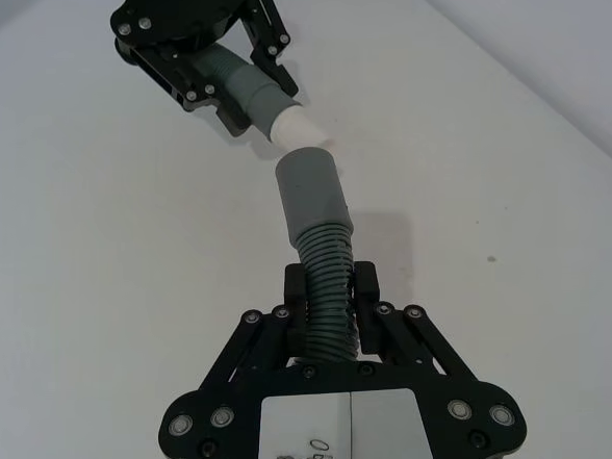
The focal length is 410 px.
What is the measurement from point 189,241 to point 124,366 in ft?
0.275

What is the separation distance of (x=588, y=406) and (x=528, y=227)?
112 mm

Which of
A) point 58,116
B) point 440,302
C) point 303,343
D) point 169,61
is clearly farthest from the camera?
point 58,116

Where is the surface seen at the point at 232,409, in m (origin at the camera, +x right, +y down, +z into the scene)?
(-0.019, 0.047, 0.106)

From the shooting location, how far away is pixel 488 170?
0.972 ft

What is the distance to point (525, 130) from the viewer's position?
0.316 meters

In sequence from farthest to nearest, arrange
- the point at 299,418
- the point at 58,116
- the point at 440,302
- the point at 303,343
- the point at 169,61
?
the point at 58,116 > the point at 440,302 > the point at 169,61 > the point at 303,343 > the point at 299,418

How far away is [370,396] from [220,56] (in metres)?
0.176

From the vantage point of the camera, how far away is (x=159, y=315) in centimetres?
24.6

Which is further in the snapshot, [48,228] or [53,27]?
[53,27]

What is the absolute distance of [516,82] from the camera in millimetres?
347

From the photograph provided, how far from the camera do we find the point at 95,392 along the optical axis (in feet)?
0.737

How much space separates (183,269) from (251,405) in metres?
0.168

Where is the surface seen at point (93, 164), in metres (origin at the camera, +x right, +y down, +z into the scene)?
(-0.157, -0.048, 0.303)

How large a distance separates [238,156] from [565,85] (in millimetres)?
288

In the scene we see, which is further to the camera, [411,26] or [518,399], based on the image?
[411,26]

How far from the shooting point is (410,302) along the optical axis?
0.247 meters

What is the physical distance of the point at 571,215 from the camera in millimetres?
276

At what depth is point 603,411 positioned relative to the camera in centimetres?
21.5

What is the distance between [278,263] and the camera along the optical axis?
0.261m

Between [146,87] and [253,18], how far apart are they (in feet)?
0.559

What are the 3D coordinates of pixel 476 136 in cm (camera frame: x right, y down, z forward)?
(13.2, -7.2, 31.3)

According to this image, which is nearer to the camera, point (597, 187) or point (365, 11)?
point (597, 187)
